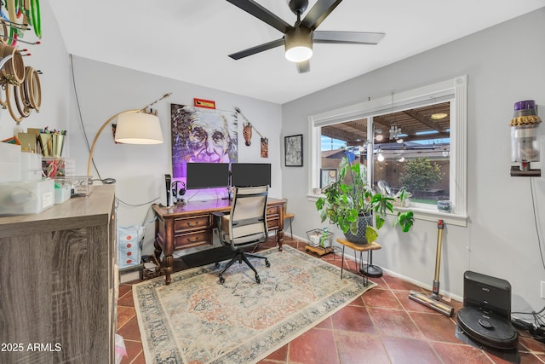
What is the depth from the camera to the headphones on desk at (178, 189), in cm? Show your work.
Edges: (177, 180), (179, 201)
Real span parallel to the image plane ≈ 28.7 cm
Apparent span = √((179 − 177)² + (201 − 180)²) = 21 px
Focal length ≈ 220 px
Distance = focal length × real span ÷ apparent span = 220 × 28.7 ÷ 21 = 300.7 cm
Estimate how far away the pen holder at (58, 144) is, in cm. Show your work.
Edges: (59, 133), (56, 157)
Real span parallel to the image plane ≈ 12.6 cm
Apparent span = √((59 − 56)² + (157 − 133)²) = 24 px
Distance = focal length × real span ÷ apparent span = 220 × 12.6 ÷ 24 = 115.5 cm
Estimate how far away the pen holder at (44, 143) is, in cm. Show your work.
Edges: (44, 133), (46, 157)
Real span parallel to the image plane ≈ 11.4 cm
Apparent span = √((46 − 44)² + (157 − 133)²) = 24 px
Distance = focal length × real span ÷ apparent span = 220 × 11.4 ÷ 24 = 104.5 cm
